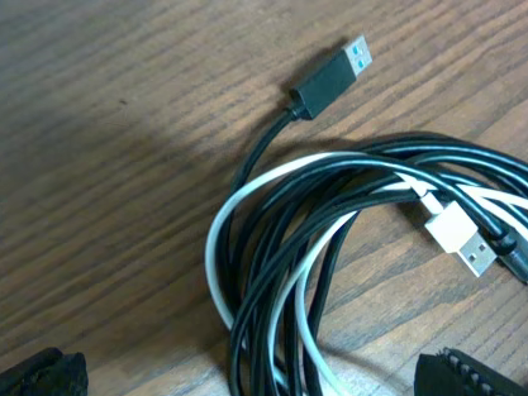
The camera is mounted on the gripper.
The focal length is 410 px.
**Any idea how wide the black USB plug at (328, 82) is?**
1.4 cm, roughly.

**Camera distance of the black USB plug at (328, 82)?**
16.1 cm from the camera.

